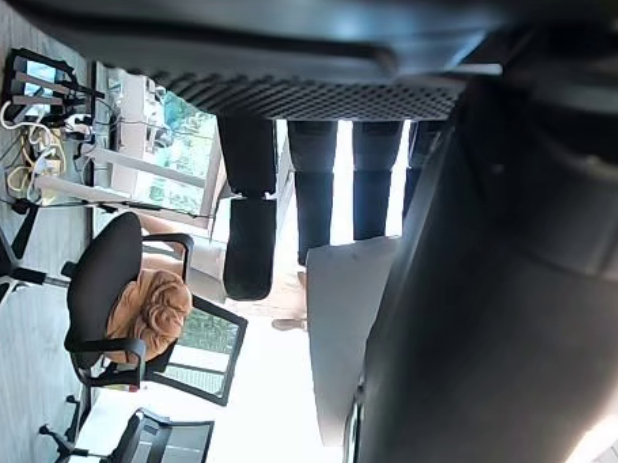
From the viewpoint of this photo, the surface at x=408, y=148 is 137 millimeters away.
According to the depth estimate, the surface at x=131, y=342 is 1316 millimeters from the camera.
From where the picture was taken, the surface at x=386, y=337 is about 69 millimeters away.
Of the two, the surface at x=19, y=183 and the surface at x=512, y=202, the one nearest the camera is the surface at x=512, y=202.
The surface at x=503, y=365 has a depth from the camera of 52 millimeters.
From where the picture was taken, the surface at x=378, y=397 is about 71 millimeters away.
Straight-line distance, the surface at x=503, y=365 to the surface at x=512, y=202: 23 millimeters.
